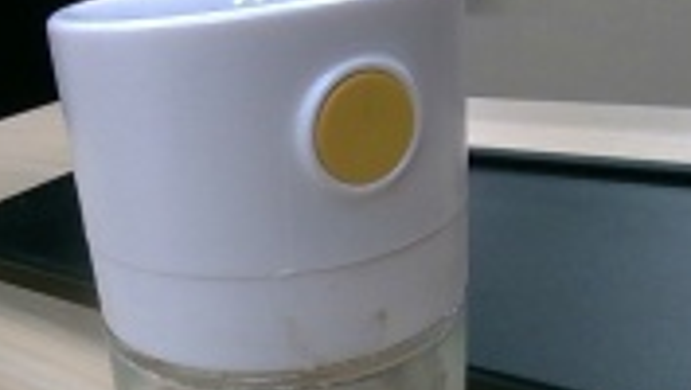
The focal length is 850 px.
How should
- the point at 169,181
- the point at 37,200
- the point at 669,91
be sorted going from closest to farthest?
the point at 169,181 → the point at 37,200 → the point at 669,91

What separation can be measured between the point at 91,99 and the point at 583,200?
316mm

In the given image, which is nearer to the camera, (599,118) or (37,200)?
(37,200)

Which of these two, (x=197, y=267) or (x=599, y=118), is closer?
(x=197, y=267)

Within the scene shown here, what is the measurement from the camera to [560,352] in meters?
0.27

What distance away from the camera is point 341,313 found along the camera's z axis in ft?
0.36

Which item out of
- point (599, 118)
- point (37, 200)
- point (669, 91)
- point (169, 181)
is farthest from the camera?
point (669, 91)

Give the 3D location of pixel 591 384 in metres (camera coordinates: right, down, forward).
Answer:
(0.068, 0.054, 0.252)

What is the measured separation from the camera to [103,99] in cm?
10.3

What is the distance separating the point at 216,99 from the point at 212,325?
0.03 meters

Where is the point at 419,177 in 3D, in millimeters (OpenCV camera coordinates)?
(9, -2, 110)

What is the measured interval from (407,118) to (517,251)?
0.24 m

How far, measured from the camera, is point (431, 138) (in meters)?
0.11

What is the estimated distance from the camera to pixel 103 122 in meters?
0.10

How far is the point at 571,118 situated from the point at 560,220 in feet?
0.66

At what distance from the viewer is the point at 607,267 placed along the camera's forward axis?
32.4 cm

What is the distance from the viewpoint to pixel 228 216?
10.4 centimetres

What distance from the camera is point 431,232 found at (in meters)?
0.12

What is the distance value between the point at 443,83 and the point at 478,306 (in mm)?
200

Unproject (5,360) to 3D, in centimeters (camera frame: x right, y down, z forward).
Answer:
(-12.6, 6.1, 29.7)

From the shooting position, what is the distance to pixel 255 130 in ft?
0.33

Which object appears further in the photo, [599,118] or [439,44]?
[599,118]

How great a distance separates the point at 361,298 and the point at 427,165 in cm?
1.9
